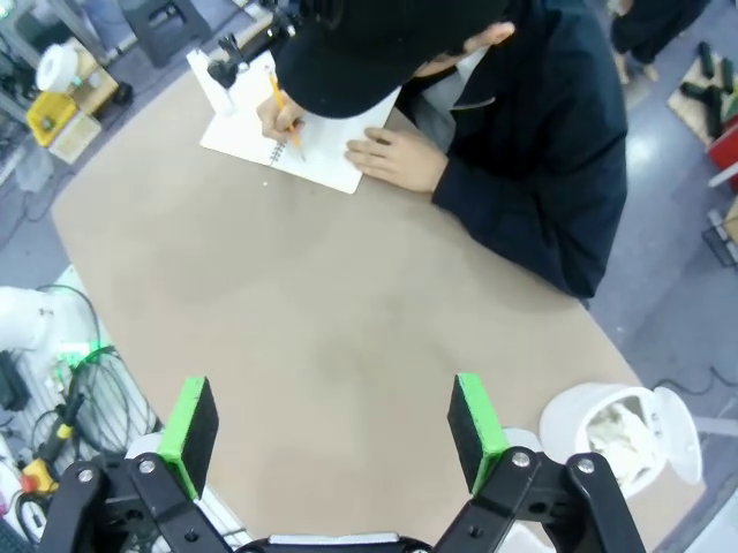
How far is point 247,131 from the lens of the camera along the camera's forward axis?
0.636 meters

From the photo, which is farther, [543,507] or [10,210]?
[10,210]

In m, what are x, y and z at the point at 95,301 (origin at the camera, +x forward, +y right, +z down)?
(0.609, -0.467, 0.023)

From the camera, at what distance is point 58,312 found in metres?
0.687

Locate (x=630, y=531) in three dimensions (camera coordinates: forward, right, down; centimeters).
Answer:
(6.5, 5.4, 5.1)

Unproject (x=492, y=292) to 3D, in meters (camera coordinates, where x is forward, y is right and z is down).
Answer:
(0.574, 0.173, 0.006)

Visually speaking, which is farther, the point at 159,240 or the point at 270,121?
the point at 159,240

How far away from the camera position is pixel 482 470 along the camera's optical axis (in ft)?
0.327

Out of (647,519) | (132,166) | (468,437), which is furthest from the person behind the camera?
(132,166)

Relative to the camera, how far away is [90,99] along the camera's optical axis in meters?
1.520

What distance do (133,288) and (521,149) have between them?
629 millimetres

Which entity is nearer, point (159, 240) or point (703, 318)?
point (159, 240)

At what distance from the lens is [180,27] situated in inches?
69.24

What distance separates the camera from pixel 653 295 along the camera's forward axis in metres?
1.439

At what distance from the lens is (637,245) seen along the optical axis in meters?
1.475

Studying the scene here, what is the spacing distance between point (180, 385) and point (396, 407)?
323 mm

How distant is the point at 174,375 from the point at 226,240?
22.1 centimetres

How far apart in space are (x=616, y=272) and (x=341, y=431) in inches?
54.49

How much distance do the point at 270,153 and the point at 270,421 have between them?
0.405 meters

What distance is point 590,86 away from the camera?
380 mm

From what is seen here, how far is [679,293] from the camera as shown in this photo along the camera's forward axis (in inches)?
56.37

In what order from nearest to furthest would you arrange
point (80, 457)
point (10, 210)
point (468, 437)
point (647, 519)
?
1. point (468, 437)
2. point (647, 519)
3. point (80, 457)
4. point (10, 210)

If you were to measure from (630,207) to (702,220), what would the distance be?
0.436m
